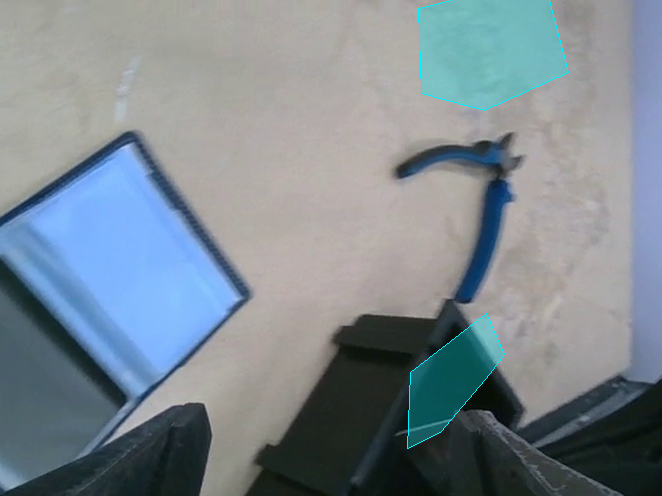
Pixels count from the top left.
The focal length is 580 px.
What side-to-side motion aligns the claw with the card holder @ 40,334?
left by 126 mm
